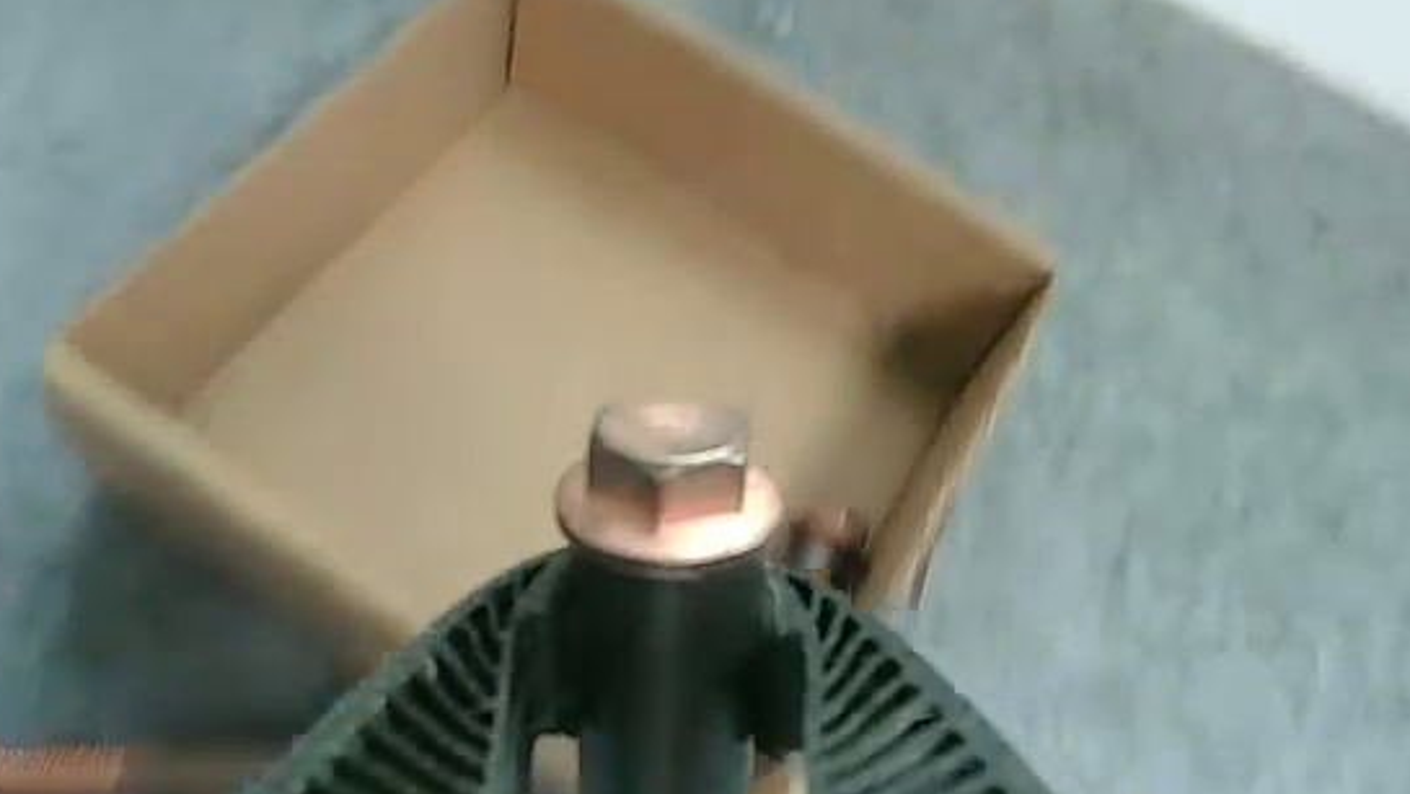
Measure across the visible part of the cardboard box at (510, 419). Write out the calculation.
Actual size: about 15.8 cm
Edges: (360, 657), (742, 54)
Size in pixels = sqrt((742 - 360)^2 + (657 - 54)^2) = 714 px
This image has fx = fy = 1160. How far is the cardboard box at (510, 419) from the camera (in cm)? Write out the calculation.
Depth = focal length * actual size / size in pixels = 1160 * 15.8 / 714 = 25.7 cm
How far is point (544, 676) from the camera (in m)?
0.111
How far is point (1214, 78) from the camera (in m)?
0.385
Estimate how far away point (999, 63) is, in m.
0.369
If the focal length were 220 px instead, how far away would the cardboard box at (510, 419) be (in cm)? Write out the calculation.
Depth = focal length * actual size / size in pixels = 220 * 15.8 / 714 = 4.9 cm
